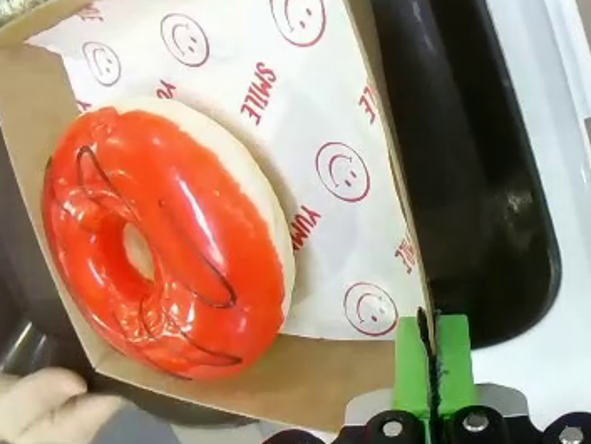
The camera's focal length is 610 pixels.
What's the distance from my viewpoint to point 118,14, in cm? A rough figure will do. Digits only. 18
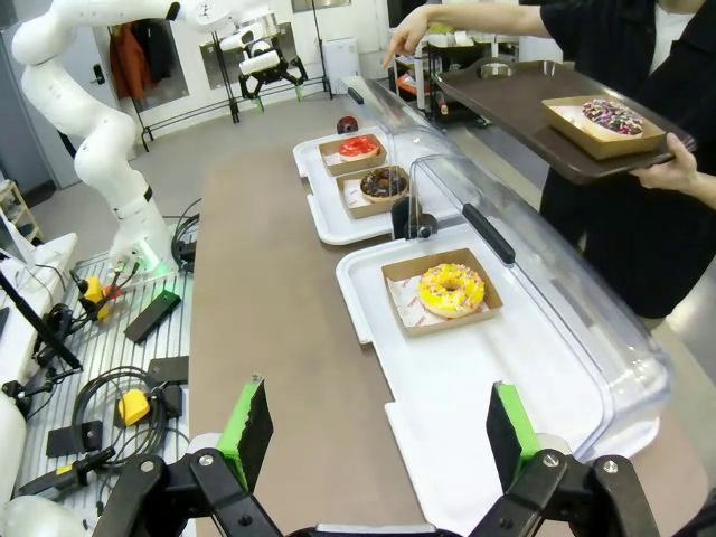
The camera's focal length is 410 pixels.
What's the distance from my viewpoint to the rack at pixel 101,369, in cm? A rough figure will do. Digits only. 76
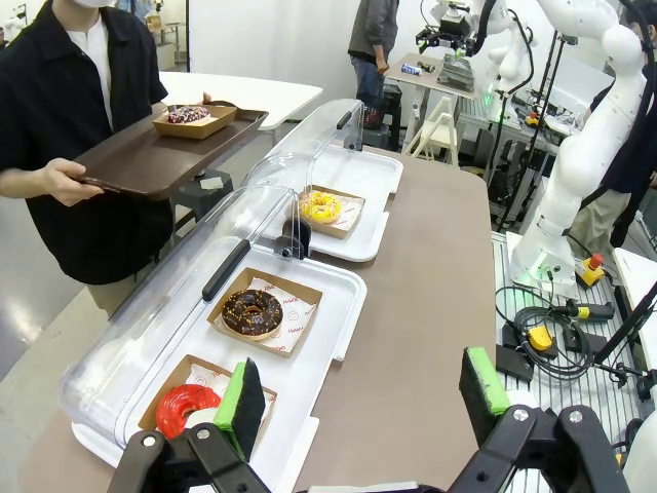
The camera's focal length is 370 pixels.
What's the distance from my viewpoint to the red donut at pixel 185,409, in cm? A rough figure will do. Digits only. 42
